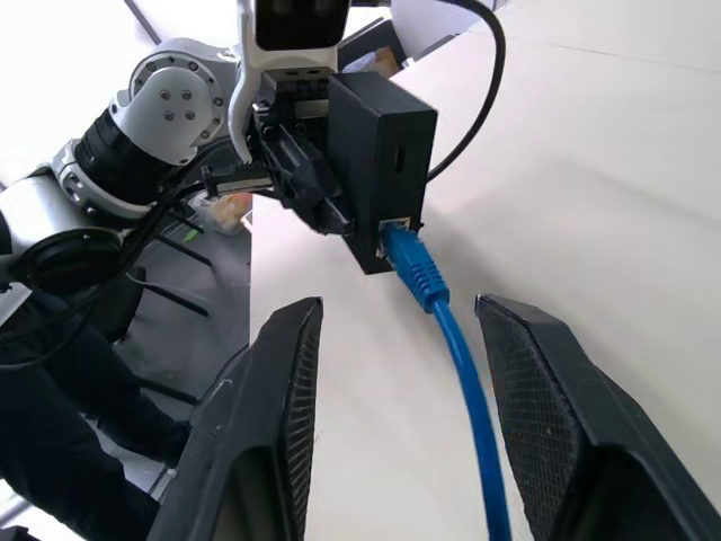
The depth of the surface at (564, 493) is 61 millimeters.
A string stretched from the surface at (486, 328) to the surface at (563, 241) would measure 196 millimeters.
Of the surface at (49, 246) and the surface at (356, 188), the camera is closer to the surface at (356, 188).
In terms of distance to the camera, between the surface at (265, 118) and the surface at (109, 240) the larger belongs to the surface at (109, 240).
